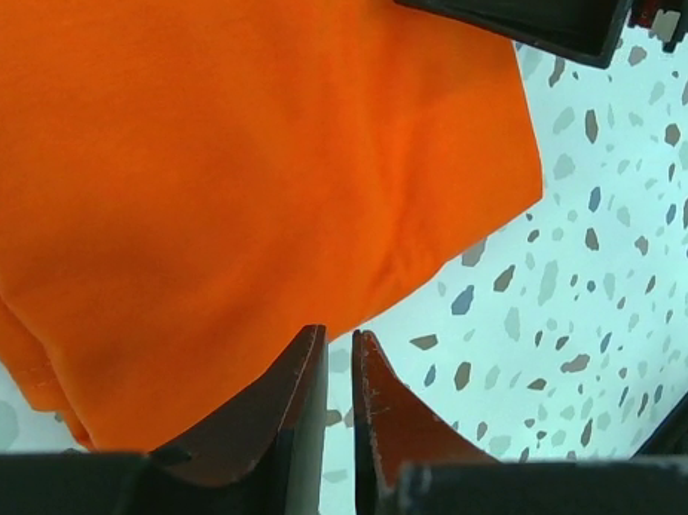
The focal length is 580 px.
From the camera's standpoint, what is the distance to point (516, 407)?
0.34m

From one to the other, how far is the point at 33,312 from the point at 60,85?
0.202 ft

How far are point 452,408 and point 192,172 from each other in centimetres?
20.3

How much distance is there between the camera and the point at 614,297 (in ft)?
1.26

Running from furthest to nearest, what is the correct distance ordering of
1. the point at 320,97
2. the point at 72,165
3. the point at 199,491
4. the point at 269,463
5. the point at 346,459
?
the point at 346,459 > the point at 320,97 > the point at 72,165 > the point at 269,463 > the point at 199,491

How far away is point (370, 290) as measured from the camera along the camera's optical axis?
22.8 cm

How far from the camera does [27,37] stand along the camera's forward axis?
5.76 inches

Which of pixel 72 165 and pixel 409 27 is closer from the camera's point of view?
pixel 72 165

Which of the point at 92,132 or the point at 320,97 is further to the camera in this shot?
the point at 320,97

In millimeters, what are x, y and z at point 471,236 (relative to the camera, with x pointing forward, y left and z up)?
(257, -57, 9)

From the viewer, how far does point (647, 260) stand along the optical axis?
0.40 meters

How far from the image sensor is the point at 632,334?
0.41 m

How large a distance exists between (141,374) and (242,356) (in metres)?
0.03

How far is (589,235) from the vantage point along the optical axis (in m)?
0.35

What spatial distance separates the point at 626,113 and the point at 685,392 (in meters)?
0.26

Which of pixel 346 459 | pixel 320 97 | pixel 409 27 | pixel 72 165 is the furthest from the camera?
pixel 346 459

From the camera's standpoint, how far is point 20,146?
0.15 meters

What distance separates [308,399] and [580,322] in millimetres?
307

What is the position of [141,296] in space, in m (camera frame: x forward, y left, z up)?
(0.174, 0.060, -0.011)

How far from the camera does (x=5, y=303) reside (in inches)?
6.29

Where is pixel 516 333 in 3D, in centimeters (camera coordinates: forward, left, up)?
(33.2, -10.0, -4.4)

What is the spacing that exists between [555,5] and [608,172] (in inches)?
8.12

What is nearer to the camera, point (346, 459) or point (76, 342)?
point (76, 342)
